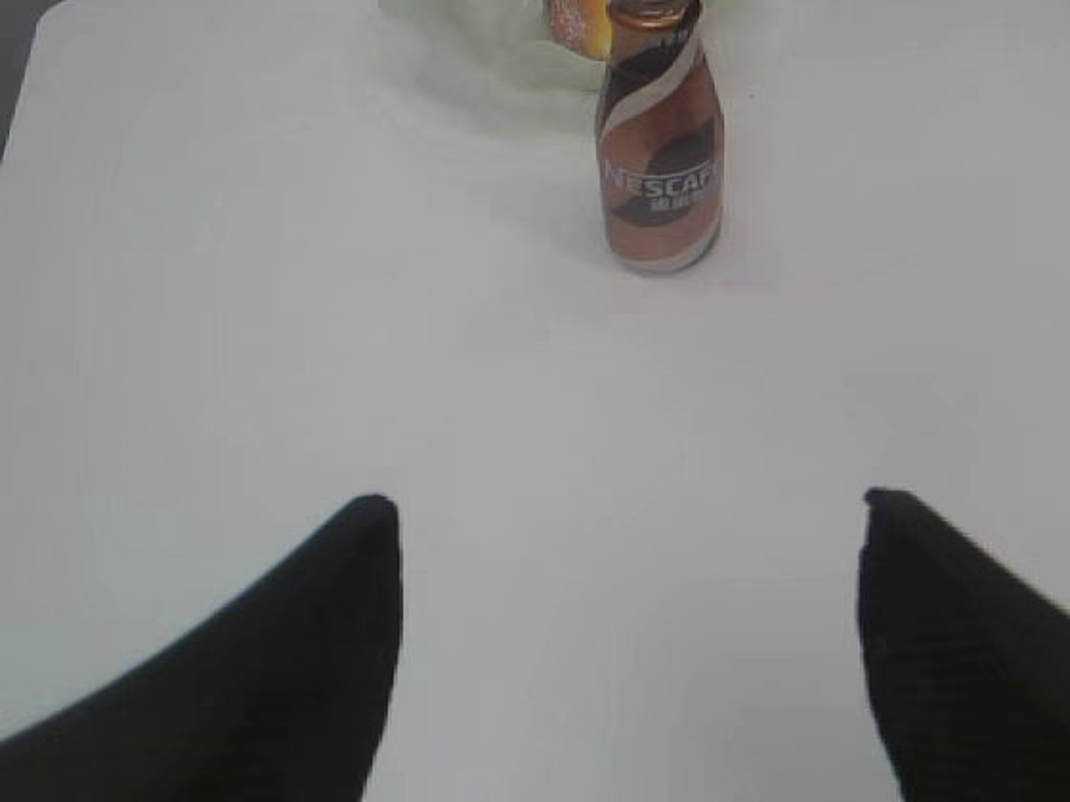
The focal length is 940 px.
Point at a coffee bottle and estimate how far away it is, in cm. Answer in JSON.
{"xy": [660, 132], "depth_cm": 38.8}
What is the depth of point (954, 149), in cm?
49.7
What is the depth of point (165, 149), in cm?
54.0
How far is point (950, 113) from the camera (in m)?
0.514
